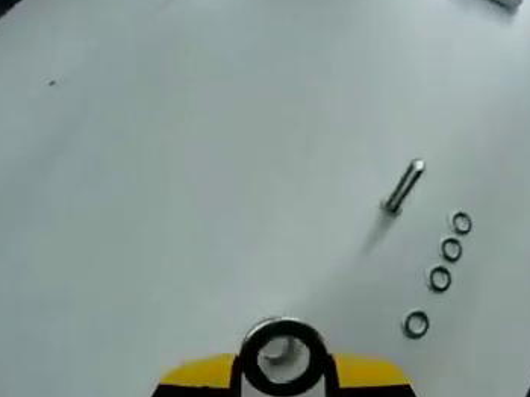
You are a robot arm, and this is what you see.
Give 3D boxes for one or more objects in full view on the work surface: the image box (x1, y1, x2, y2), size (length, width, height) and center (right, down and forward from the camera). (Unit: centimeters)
1. metal bolt: [380, 159, 424, 215]; [1.3, 0.7, 6.1]; [8.7, -0.5, 19.7] cm

